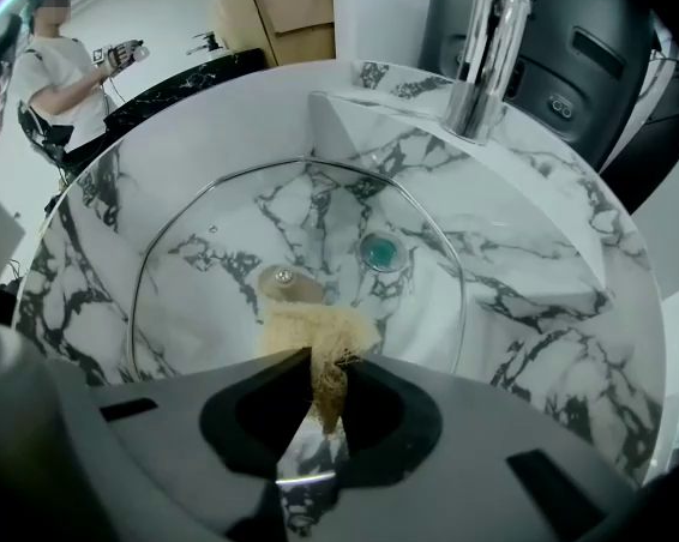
The estimated depth of the teal drain seen at 380,250 from the camera is 22.1 centimetres.
Relative to the camera, point 468,314 sits at a depth of 18.8 centimetres.
Relative to the camera, point 338,299 sits at a depth of 19.2 centimetres.
In camera coordinates, point 415,377 has a depth of 7.1 centimetres.
The camera's distance to point 280,197 is greater than its distance to point 421,375 by 18.8 centimetres.
Given point 221,294 and point 389,240, the farther one from the lens is point 389,240.
Point 415,377 lies at a distance from point 468,314 of about 16.5 centimetres.
